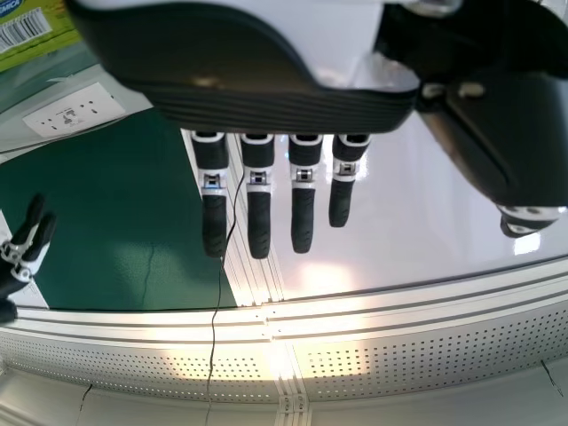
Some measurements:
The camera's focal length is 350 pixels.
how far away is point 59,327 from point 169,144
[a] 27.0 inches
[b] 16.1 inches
a
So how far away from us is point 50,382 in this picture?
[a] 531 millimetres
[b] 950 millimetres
b
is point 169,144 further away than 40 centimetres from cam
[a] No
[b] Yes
b
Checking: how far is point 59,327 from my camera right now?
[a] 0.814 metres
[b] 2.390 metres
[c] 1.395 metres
a
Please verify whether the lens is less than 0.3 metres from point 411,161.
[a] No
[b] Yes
a
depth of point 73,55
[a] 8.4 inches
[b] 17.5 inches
b
